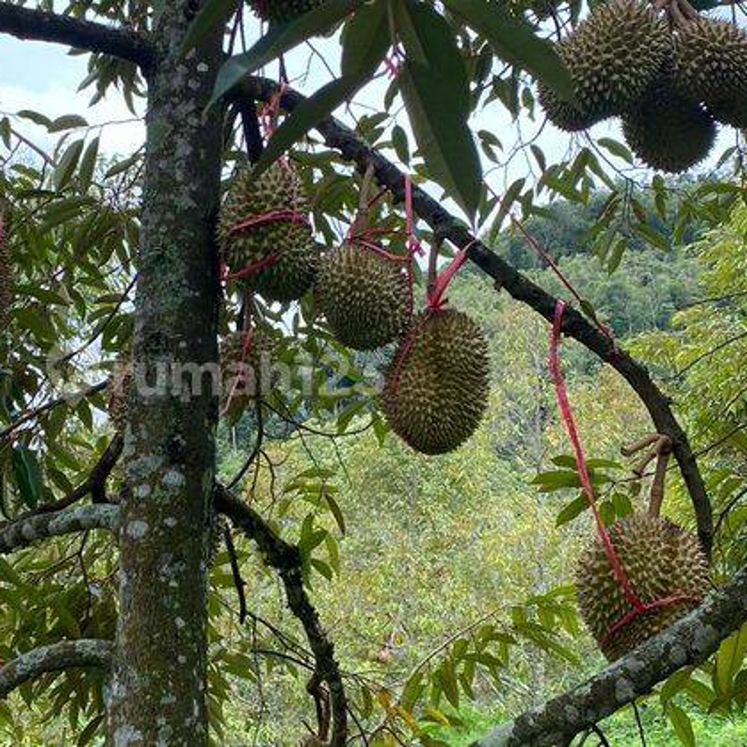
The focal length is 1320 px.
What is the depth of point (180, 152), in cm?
226.1
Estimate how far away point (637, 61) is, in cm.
252.6
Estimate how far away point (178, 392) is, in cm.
216.6
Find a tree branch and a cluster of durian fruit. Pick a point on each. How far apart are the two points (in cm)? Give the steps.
Tree branch: at (518, 294), depth ~ 219.6 cm
Cluster of durian fruit: at (349, 312), depth ~ 219.1 cm
Difference across the image ~ 28.4 cm
Depth difference = 219.6 - 219.1 = 0.5 cm
Straight-line distance = sqrt(difference across the image**2 + depth difference**2) = sqrt(28.4**2 + 0.5**2) = 28.4 cm
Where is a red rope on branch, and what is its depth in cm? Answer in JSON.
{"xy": [582, 459], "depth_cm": 208.0}
